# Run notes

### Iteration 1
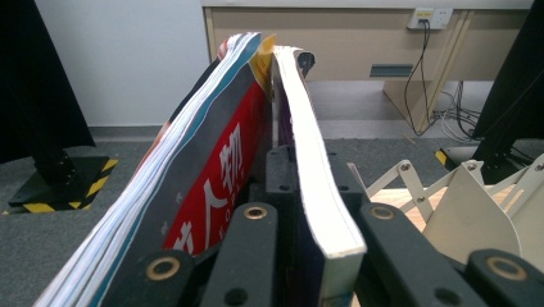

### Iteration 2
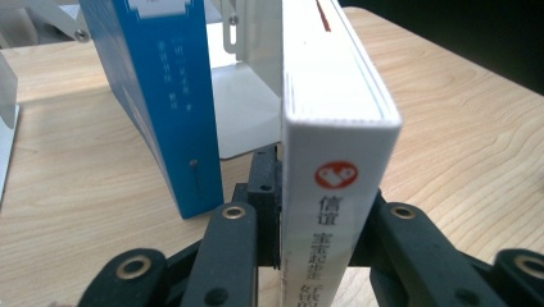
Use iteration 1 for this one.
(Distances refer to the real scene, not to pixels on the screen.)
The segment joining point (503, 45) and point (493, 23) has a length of 0.15 meters.

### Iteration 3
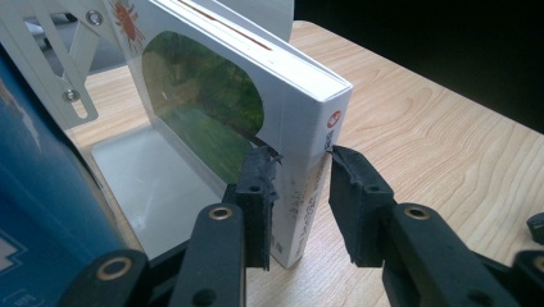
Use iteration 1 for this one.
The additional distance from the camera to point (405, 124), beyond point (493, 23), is 0.46 meters.
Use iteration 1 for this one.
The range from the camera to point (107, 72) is 1.38 meters.
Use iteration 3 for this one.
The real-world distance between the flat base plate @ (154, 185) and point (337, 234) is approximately 0.14 meters.
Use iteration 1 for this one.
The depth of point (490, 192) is 0.30 meters.
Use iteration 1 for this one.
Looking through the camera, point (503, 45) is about 1.37 meters away.
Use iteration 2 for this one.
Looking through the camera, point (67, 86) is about 0.26 meters away.
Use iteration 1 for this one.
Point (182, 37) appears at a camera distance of 1.28 meters.
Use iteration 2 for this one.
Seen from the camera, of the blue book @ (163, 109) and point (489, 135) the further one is point (489, 135).
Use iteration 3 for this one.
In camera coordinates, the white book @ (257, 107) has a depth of 0.10 meters.
